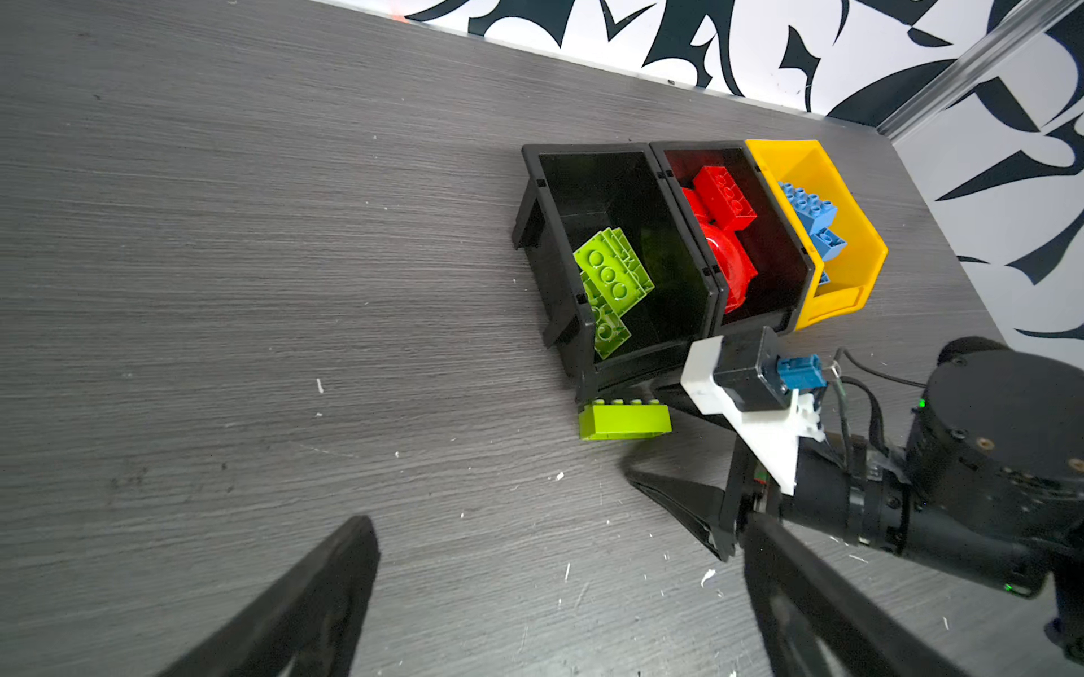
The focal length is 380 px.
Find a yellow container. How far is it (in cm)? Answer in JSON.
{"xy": [796, 163], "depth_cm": 44.0}
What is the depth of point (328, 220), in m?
0.301
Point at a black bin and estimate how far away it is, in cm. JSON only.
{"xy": [596, 189], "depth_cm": 35.5}
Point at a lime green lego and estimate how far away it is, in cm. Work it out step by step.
Location: (607, 421)
Edges: (579, 420), (669, 417)
Size in the image = √((669 - 579)² + (420 - 417)²) = 90 px
Real size ≈ 7.0 cm
Depth = focal length × real size / size in the image = 380 × 7.0 / 90 = 29.6 cm
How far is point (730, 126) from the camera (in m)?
0.533
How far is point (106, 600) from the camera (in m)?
0.192
